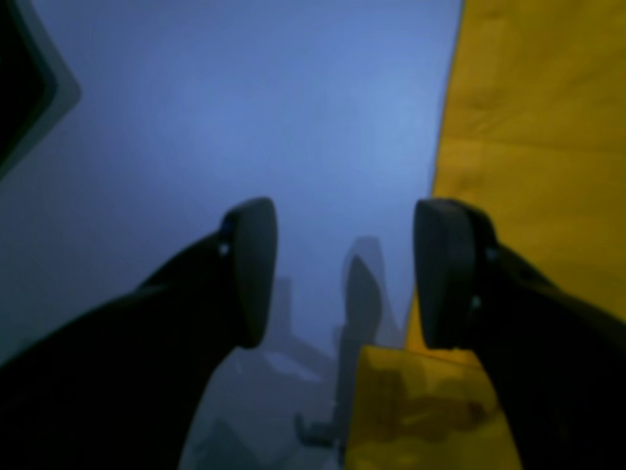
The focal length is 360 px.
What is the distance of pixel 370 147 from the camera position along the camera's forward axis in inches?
6.95

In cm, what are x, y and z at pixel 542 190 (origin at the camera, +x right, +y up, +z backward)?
(10.1, 2.0, -14.6)

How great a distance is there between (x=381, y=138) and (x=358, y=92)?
0.027 m

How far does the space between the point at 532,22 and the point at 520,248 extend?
101 mm

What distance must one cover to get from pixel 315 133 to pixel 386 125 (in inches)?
1.49

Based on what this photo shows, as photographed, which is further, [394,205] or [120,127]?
[120,127]

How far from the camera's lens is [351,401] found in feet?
0.602

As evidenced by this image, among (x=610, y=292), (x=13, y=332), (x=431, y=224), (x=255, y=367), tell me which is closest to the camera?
(x=431, y=224)

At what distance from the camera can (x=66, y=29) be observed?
0.256 m

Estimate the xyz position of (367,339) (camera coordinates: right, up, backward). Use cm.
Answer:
(2.8, -5.4, -17.9)

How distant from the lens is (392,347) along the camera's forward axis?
0.174 meters

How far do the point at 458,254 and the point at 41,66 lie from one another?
31.3 centimetres

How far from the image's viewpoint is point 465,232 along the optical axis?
0.263 ft

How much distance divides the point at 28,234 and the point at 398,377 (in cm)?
27.5

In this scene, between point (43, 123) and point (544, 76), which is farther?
point (43, 123)

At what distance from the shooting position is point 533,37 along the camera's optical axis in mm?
147

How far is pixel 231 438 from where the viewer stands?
212 millimetres

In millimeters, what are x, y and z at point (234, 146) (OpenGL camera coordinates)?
(-43, 50, -207)

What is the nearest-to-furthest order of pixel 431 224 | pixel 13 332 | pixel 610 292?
pixel 431 224 → pixel 610 292 → pixel 13 332

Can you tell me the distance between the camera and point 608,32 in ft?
0.444

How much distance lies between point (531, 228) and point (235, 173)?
15.5 centimetres

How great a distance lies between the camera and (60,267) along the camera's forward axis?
26.3cm

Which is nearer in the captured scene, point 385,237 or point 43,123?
point 385,237
